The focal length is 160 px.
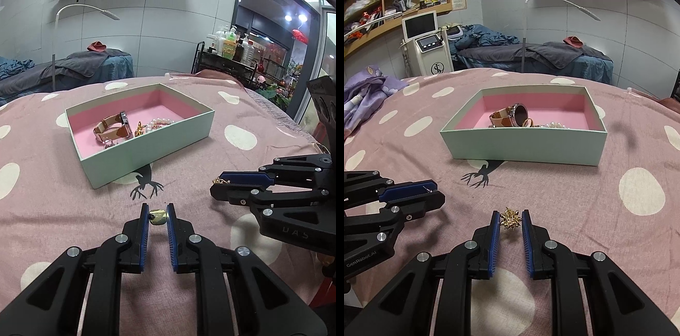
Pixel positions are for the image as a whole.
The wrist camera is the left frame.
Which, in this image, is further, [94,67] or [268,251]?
[94,67]

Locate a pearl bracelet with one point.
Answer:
(161, 122)

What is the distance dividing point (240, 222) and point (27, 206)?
0.782ft

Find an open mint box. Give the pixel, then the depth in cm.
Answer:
[155, 156], 20.6 cm

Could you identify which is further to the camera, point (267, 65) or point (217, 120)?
point (267, 65)

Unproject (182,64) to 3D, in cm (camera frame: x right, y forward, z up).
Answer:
(14.2, 116.7, 90.2)

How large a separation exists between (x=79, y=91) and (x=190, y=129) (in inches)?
14.12

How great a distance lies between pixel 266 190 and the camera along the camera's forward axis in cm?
11.4

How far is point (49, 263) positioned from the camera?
0.303 ft

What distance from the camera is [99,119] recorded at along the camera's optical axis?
0.265 m

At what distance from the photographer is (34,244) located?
0.100 metres

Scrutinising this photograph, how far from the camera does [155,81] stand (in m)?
0.436

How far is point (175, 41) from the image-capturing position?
1.026 meters

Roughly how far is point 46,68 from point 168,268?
3.524 ft

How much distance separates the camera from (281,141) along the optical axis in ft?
0.910

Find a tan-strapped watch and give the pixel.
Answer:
(113,126)

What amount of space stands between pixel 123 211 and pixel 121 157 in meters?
0.059

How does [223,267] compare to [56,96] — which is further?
[56,96]

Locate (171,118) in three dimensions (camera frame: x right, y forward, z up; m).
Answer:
(0.006, 0.290, 0.093)

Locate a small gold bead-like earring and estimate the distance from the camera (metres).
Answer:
[158,217], 0.121 metres

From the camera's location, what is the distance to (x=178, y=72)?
1226 millimetres
